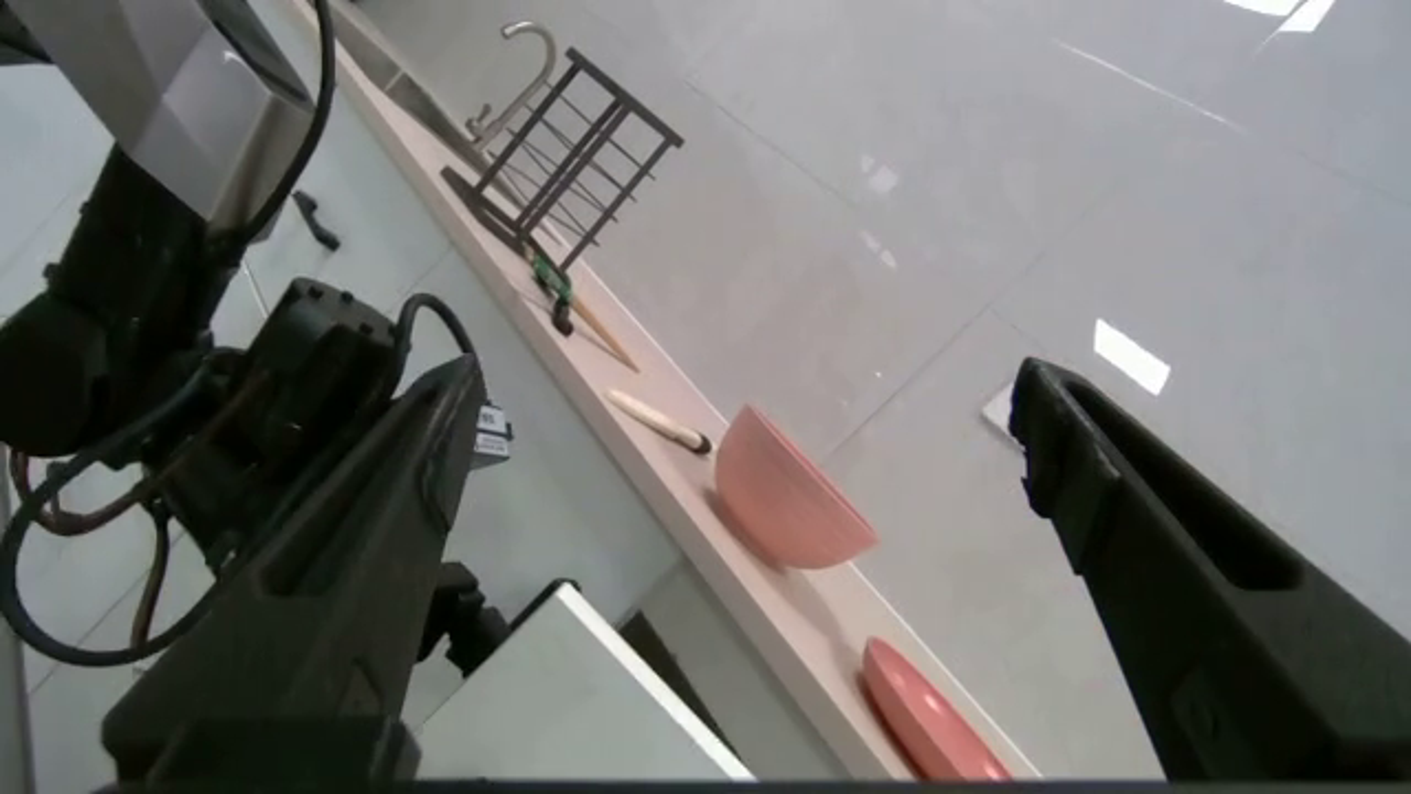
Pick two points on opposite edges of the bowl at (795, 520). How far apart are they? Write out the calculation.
True span ≈ 12.8 cm
Edge pixels: (719, 444), (839, 564)
Apparent span = √((839 - 719)² + (564 - 444)²) = 170 px
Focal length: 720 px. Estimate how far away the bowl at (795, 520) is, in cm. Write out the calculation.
Distance = focal length · true span / apparent span = 720 · 12.8 / 170 = 54.2 cm
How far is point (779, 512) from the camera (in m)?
0.509
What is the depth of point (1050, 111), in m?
1.119
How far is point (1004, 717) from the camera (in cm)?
88.2
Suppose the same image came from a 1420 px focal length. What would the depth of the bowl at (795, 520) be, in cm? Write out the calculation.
Distance = focal length · true span / apparent span = 1420 · 12.8 / 170 = 106.9 cm
